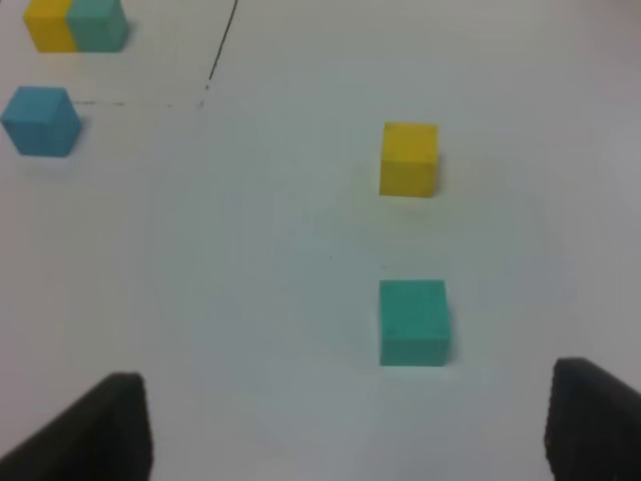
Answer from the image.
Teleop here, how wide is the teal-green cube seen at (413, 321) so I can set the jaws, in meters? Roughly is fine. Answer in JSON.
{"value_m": 0.04}
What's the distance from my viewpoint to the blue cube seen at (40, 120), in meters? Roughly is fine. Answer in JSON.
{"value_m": 0.48}
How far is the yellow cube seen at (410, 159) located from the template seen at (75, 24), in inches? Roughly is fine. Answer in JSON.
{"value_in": 14}
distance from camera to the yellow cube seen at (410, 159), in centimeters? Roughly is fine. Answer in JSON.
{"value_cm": 44}
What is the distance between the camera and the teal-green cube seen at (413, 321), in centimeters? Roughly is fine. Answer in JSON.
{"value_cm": 36}
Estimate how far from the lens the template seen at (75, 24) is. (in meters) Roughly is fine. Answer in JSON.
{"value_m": 0.57}
